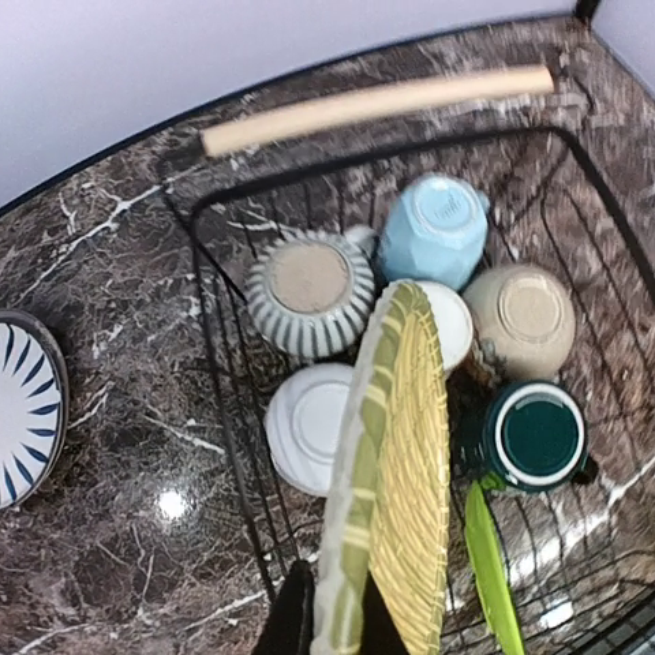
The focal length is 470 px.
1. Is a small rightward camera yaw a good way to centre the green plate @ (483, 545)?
yes
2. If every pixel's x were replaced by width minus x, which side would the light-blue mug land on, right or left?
left
